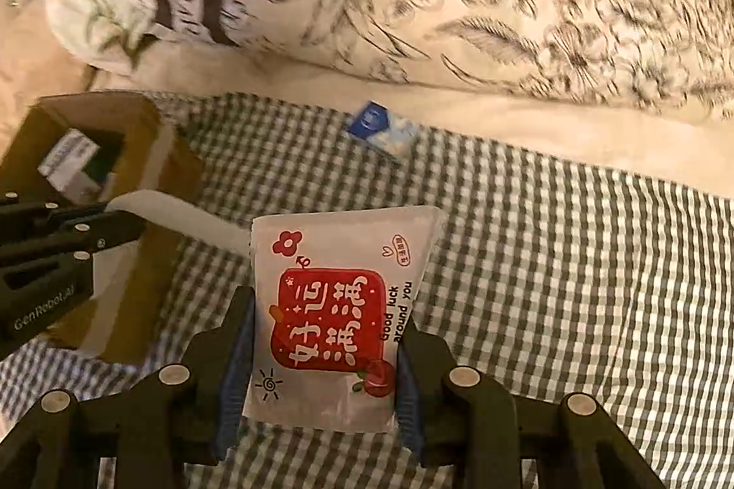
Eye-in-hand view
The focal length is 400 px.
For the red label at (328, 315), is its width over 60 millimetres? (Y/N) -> N.
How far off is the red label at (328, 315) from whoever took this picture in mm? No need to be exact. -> 108
